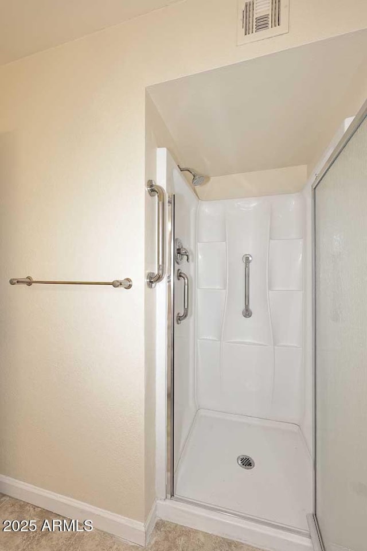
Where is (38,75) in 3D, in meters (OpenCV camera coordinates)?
(-0.78, -1.07, 1.30)

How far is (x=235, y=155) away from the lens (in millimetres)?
1777

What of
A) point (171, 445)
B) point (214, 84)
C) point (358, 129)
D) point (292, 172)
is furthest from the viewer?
point (292, 172)

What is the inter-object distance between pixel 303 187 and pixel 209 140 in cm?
88

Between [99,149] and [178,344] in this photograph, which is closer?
[99,149]

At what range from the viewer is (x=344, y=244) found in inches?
35.5

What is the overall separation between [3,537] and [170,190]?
6.31 ft

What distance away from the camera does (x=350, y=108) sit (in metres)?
1.12

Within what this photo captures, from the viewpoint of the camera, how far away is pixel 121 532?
117 cm

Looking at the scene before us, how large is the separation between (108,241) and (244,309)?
137 centimetres

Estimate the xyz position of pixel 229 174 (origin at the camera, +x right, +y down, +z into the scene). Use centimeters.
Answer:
(40, -88, 213)

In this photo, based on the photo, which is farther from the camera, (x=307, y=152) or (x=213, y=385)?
(x=213, y=385)

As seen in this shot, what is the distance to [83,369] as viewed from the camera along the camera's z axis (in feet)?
4.06

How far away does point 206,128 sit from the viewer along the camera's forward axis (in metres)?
1.46

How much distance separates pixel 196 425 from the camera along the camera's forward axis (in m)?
2.00

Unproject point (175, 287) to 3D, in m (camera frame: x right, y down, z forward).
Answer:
(-0.05, 0.09, 1.72)

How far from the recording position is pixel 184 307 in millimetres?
1823

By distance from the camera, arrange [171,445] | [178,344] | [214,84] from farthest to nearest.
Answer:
[178,344] > [171,445] > [214,84]

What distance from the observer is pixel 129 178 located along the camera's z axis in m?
1.15

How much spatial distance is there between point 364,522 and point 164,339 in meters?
0.93

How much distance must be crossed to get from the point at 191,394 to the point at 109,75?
2.23 m

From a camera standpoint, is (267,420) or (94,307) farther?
(267,420)

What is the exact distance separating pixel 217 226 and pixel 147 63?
1275 mm
